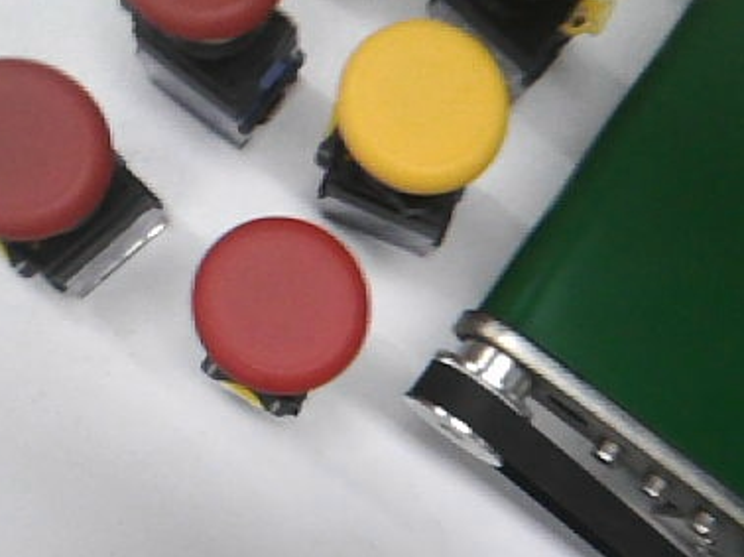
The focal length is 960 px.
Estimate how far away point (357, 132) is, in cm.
21.0
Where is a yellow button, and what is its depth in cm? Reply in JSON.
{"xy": [424, 99], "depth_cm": 21.0}
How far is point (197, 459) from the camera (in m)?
0.27
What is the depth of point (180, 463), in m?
0.27
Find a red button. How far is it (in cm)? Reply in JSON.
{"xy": [18, 156], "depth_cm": 20.0}
